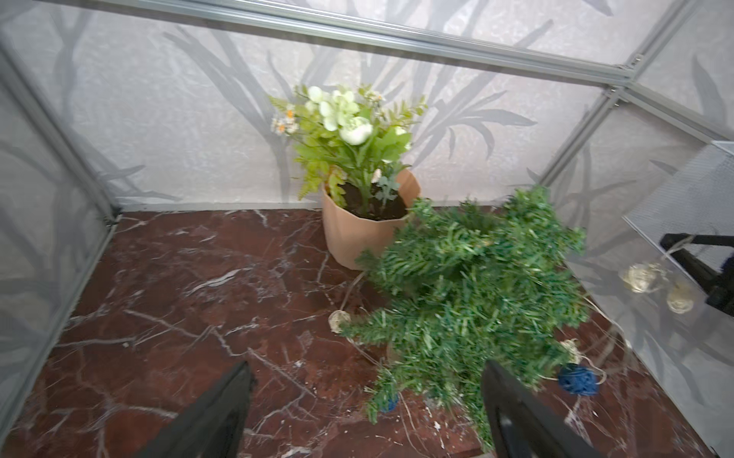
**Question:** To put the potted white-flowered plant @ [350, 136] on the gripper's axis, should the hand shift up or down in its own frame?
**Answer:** Up

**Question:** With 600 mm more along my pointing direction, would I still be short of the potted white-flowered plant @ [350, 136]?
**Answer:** Nope

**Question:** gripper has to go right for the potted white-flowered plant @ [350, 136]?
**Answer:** Nope

